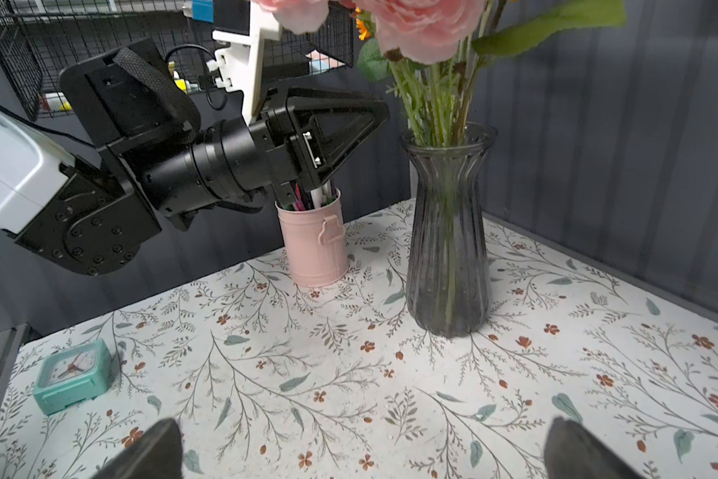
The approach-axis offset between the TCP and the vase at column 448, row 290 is twenty-eight centimetres.
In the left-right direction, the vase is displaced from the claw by eight centimetres right.
